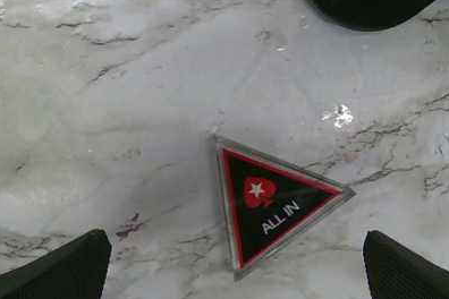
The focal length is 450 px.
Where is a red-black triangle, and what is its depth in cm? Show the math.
Pixel: (276, 201)
Edges: (243, 272), (286, 163)
Size in pixels = √((286 - 243)² + (272 - 163)²) = 117 px
True size ≈ 5.6 cm
Distance from the camera = focal length · true size / size in pixels = 450 · 5.6 / 117 = 21.5 cm
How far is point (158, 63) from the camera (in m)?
0.180
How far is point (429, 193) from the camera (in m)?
0.224
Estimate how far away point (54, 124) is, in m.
0.180
